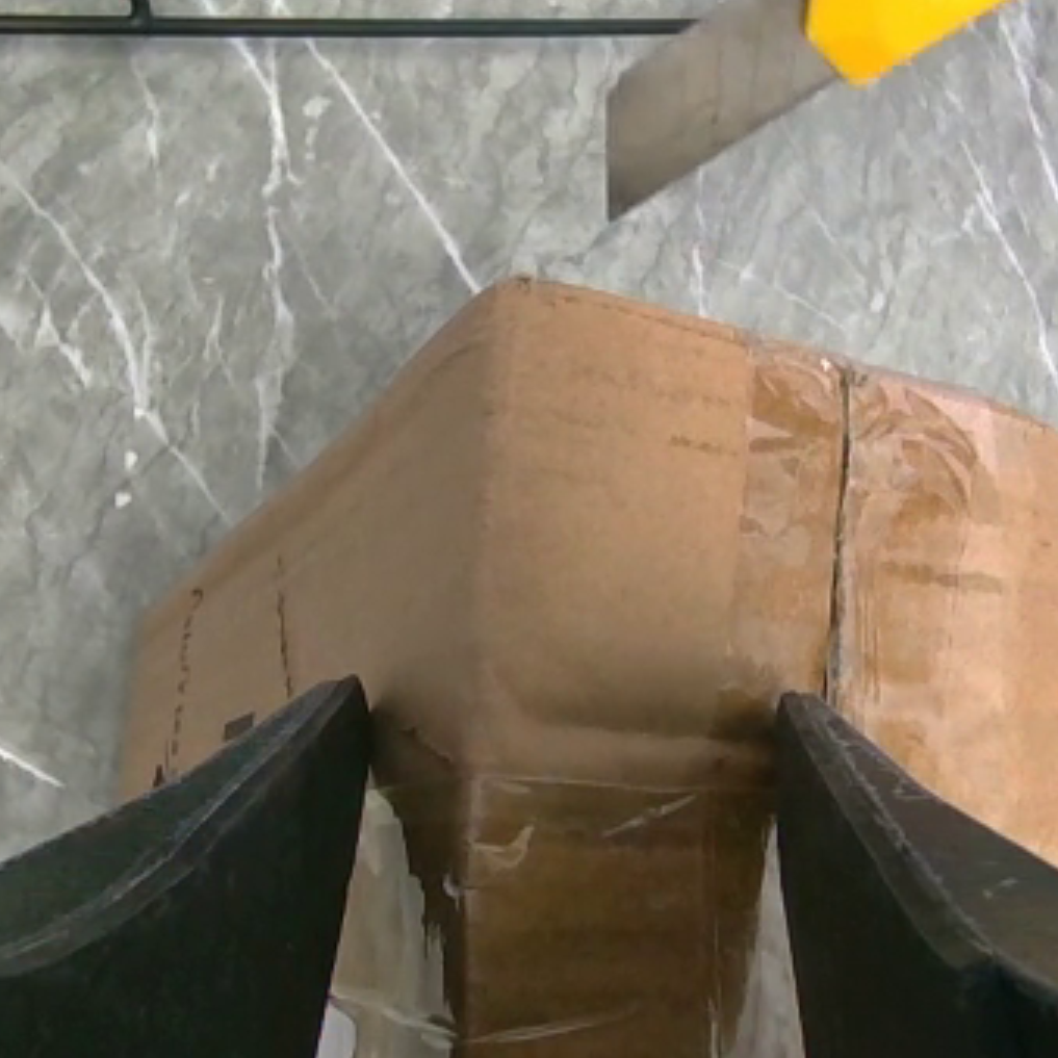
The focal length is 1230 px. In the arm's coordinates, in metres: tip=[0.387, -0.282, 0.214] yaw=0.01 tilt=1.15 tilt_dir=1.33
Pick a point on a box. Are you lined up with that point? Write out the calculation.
Box: at (607, 525)
Spot straight below the gripper: (565, 717)
Offset right in the picture ≈ -0.004 m
Offset up in the picture ≈ 0.020 m
Picture right, in the arm's axes = (cos(yaw), sin(yaw)) = (cos(0.01), sin(0.01)) = (1.000, 0.010)
Picture up, in the arm's axes = (-sin(yaw), cos(yaw)) = (-0.010, 1.000)
Move = offset right × picture right + offset up × picture up = -0.004 × (1.000, 0.010) + 0.020 × (-0.010, 1.000) = (-0.004, 0.020) m
New position = tip + move = (0.387, -0.282) + (-0.004, 0.020) = (0.383, -0.262) m
Length of the move = √((-0.004)² + 0.020²) = 0.02040 m
Lined up (within 0.02 m)? 0.02040 ≥ 0.02, so no
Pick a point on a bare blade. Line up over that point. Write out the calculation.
Bare blade: at (747, 63)
Spot straight below the gripper: (565, 717)
Offset right in the picture ≈ 0.005 m
Offset up in the picture ≈ 0.070 m
Picture right, in the arm's axes = (cos(yaw), sin(yaw)) = (cos(0.01), sin(0.01)) = (1.000, 0.010)
Picture up, in the arm's axes = (-sin(yaw), cos(yaw)) = (-0.010, 1.000)
Move = offset right × picture right + offset up × picture up = 0.005 × (1.000, 0.010) + 0.070 × (-0.010, 1.000) = (0.004, 0.070) m
New position = tip + move = (0.387, -0.282) + (0.004, 0.070) = (0.391, -0.212) m
Length of the move = √(0.004² + 0.070²) = 0.070 m
Lined up before the move (within 0.02 m)? 0.070 ≥ 0.02, so no
